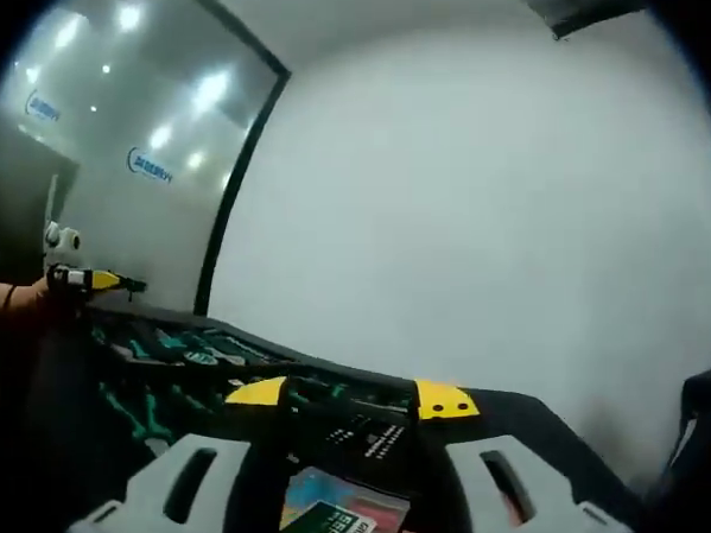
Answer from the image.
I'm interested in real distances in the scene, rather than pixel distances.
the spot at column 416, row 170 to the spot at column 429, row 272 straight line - 31.8 centimeters
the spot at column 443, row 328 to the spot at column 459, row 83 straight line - 87.7 centimeters
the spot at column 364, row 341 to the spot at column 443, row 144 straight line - 63.7 centimeters
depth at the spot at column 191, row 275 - 96.6 centimeters
